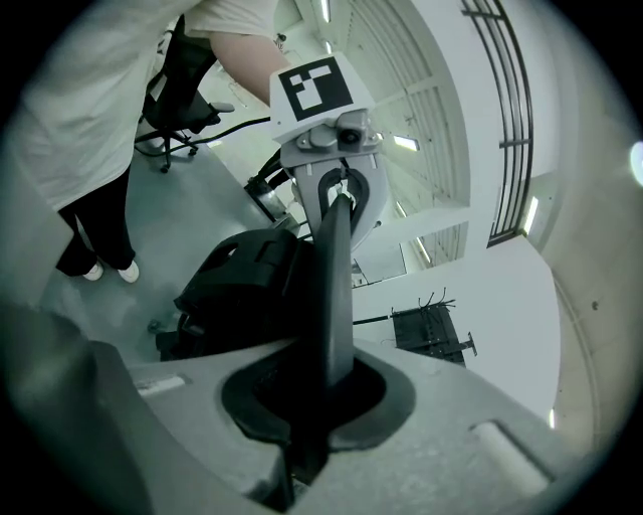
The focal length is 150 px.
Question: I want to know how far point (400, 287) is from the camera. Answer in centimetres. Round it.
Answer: Close to 214 cm.

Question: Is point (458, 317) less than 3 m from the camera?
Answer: yes

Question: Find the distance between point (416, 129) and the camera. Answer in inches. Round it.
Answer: 76 in, roughly.

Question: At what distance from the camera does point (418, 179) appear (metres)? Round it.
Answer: Depth: 2.87 m.

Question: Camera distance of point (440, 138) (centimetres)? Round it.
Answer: Its depth is about 149 cm.

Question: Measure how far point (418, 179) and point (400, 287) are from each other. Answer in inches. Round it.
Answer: 99 in

